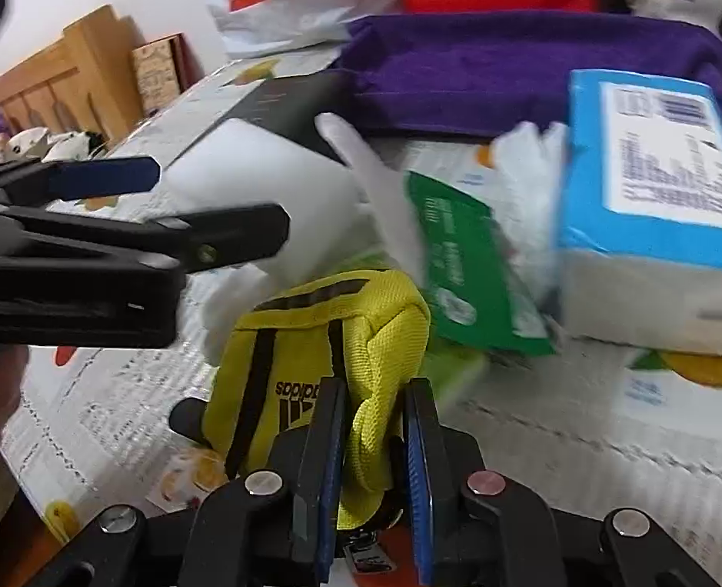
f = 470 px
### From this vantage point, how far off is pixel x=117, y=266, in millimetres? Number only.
97

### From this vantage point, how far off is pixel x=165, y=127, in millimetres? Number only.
490

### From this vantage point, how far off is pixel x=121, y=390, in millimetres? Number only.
235

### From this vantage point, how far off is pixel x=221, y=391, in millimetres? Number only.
168

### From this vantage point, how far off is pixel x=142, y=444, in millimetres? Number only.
207

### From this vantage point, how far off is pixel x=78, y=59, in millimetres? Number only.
848

